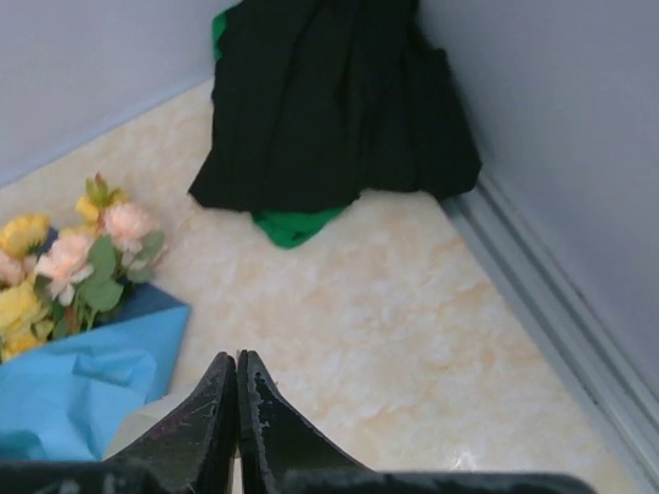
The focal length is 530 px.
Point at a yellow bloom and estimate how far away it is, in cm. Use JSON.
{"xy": [24, 233], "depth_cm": 53.4}
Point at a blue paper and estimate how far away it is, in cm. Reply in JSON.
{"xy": [41, 409], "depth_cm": 44.7}
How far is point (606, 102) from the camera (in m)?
0.354
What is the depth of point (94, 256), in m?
0.493
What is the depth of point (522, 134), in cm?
46.3
